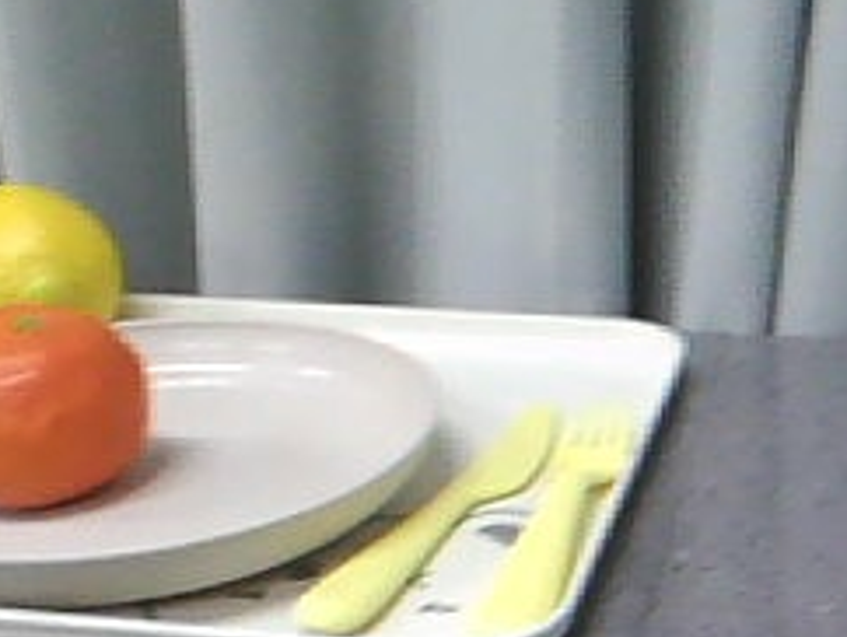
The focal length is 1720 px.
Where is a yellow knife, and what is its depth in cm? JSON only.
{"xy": [362, 589], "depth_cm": 49.2}
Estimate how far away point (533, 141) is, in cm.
69.9
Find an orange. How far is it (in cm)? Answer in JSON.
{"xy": [33, 390], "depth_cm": 52.4}
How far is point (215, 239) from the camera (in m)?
0.746
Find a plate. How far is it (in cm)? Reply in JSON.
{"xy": [292, 432], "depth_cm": 61.9}
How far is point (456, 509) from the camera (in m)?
0.549
